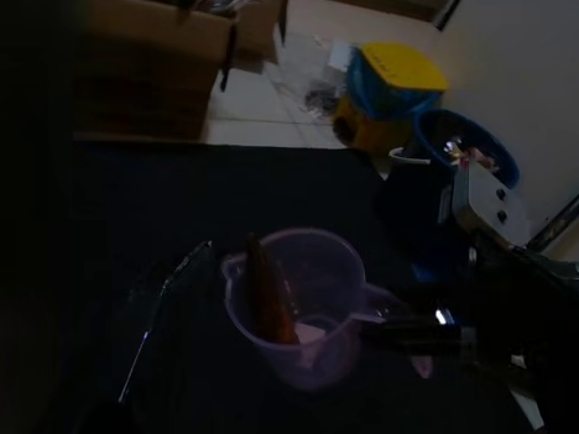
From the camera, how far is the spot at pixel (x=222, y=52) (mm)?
957mm
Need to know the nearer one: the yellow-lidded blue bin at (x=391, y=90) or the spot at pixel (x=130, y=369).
The spot at pixel (x=130, y=369)
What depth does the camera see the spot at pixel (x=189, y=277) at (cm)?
9.7cm
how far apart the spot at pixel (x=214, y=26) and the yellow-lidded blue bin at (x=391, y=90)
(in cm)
40.1cm
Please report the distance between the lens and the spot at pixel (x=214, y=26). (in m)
0.929m
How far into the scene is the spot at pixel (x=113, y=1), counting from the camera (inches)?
34.4in
